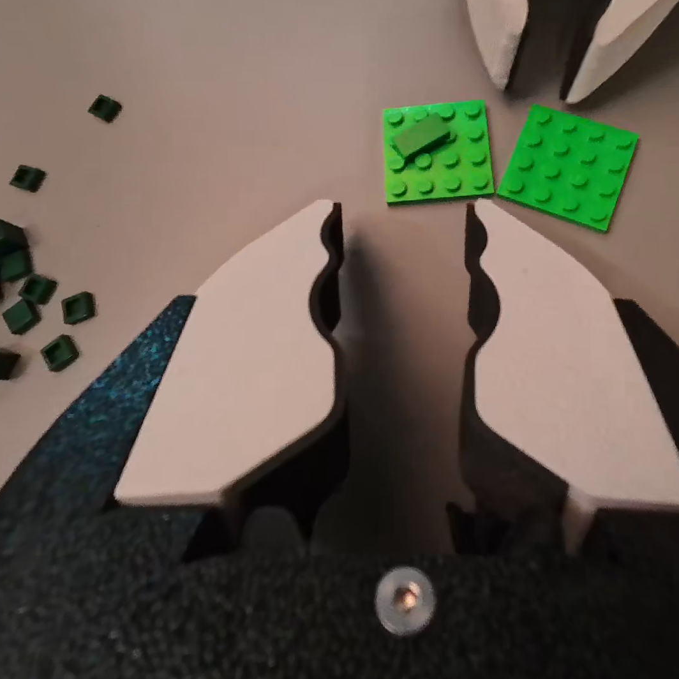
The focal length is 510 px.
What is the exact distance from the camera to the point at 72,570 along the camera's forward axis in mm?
65

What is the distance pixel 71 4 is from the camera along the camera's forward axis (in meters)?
0.190

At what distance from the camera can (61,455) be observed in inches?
2.96

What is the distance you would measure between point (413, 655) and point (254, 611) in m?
0.015

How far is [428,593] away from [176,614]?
24mm

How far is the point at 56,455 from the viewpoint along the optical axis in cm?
7.5

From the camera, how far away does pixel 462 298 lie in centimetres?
14.2

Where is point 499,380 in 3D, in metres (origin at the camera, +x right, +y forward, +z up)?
(0.025, 0.078, -0.005)

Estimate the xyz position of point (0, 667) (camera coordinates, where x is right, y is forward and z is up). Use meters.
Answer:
(-0.031, 0.059, -0.029)

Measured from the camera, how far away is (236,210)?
6.37 inches

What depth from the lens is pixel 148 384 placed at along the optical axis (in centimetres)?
8.3

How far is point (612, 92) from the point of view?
137mm

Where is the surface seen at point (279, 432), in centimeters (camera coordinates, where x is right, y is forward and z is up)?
(-0.7, 7.4, -1.1)

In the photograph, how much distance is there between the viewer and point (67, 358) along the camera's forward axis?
163 millimetres
